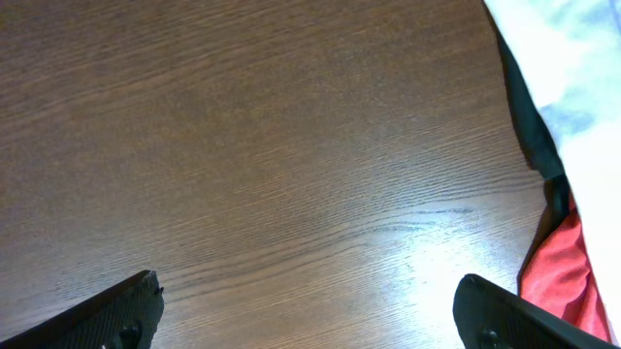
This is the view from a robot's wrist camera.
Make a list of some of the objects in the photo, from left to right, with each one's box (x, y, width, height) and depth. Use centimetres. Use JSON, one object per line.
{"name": "white blue cloth", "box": [485, 0, 136, 344], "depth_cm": 22.7}
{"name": "dark green cloth", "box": [497, 33, 73, 200], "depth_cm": 26.2}
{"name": "red cloth", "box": [520, 200, 91, 142], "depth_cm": 29.5}

